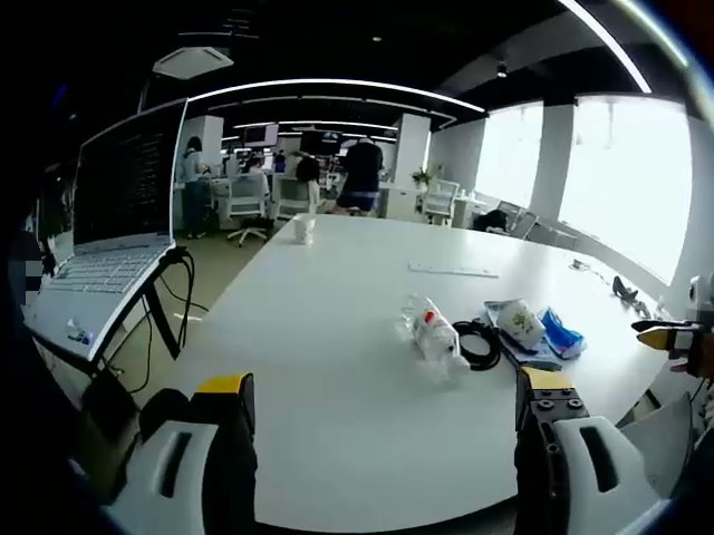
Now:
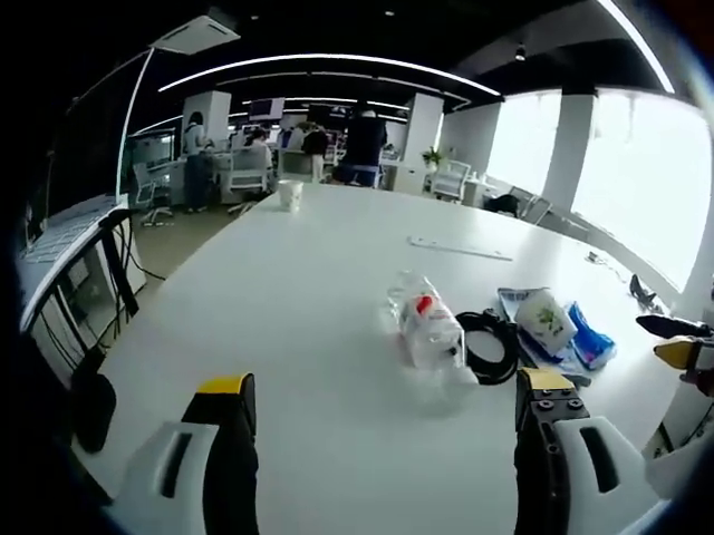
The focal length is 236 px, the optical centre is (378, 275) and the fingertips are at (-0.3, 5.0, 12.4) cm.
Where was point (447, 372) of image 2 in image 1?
[447, 363]
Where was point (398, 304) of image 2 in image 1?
[410, 318]
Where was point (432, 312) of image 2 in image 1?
[435, 322]
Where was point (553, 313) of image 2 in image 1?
[525, 317]
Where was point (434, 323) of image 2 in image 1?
[437, 329]
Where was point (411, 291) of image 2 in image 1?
[419, 309]
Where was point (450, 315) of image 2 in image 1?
[447, 324]
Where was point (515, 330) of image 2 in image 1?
[497, 332]
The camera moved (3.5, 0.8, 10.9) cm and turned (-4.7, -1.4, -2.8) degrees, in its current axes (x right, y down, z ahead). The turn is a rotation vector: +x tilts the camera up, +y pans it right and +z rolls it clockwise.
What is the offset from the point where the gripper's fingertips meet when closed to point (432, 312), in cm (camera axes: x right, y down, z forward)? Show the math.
Match in image 1: (435, 322)
Lens distortion: small
Without the rotation = (435, 322) rotated by (4.7, 1.4, 2.8) degrees = (438, 305)
Disparity in y = 305 − 312 = -7 px, too small to triangulate
Depth ≈ 23.9 cm
Right of the camera ≈ 5.5 cm
Down from the camera ≈ 3.9 cm
Offset = (right, down, depth) − fingertips = (5.5, 3.9, 23.9) − (-0.3, 5.0, 12.4) = (5.8, -1.1, 11.5) cm
Between the fingers? no
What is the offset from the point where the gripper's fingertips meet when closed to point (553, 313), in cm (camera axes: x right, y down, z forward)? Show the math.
Match in image 1: (525, 317)
Lens distortion: too large to triangulate
Depth ≈ 24.4 cm
Right of the camera ≈ 22.9 cm
Down from the camera ≈ 5.0 cm
Offset = (right, down, depth) − fingertips = (22.9, 5.0, 24.4) − (-0.3, 5.0, 12.4) = (23.2, 0.0, 12.0) cm
Between the fingers? no
